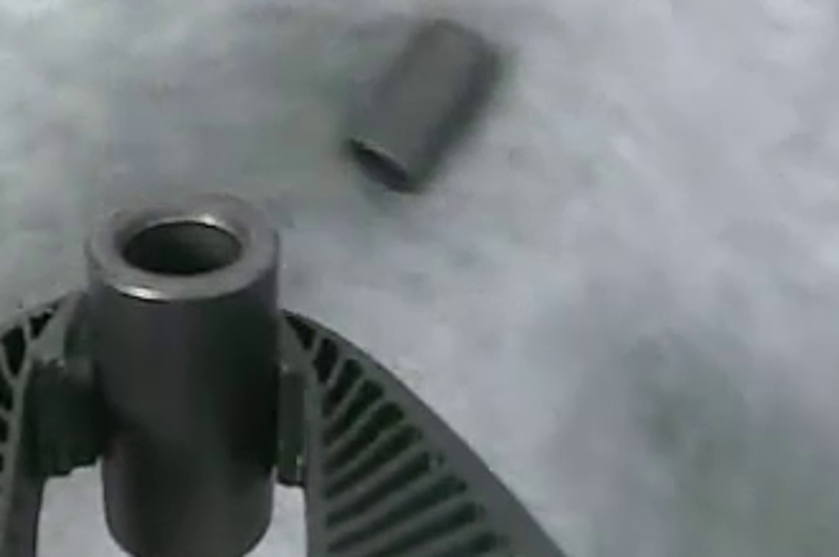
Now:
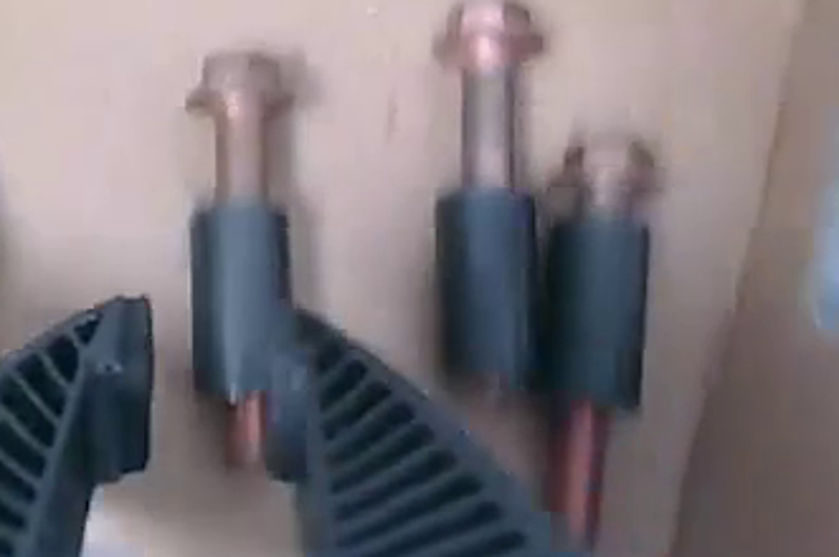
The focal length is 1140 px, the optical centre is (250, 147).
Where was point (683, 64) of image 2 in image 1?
out of view
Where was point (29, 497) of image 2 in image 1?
on the gripper
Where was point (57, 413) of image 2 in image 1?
on the gripper
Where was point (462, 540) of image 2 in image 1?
on the gripper
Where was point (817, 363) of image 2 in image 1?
out of view
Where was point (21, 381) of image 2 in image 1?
on the gripper
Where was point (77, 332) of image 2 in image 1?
on the gripper
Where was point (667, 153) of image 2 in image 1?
out of view
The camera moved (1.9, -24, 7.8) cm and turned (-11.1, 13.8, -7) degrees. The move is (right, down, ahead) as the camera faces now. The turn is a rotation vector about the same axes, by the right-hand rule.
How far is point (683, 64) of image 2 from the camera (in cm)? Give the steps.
In image 1: out of view, so can't triangulate
Estimated depth: about 23.3 cm
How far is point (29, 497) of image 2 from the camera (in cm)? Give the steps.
In image 1: it moves with the camera, so can't triangulate
Estimated depth: about 10.1 cm
